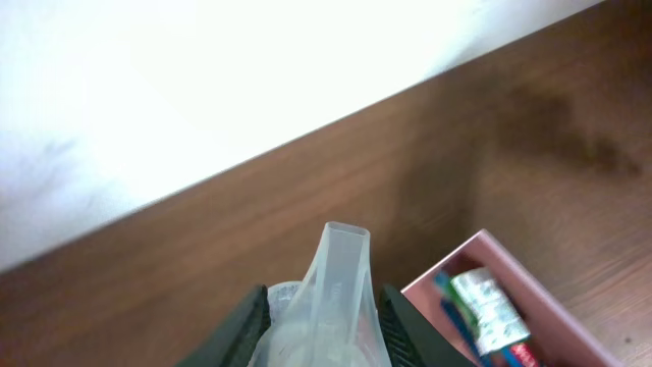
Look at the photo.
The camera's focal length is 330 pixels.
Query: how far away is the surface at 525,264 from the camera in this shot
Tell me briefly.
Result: About 44.6cm.
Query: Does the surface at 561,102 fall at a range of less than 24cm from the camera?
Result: No.
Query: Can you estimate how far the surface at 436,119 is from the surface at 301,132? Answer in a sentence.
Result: I'd say 23.7cm.
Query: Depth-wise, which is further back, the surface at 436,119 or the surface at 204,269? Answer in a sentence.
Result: The surface at 436,119 is further away.
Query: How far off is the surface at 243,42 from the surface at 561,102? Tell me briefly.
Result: About 53.8cm apart.
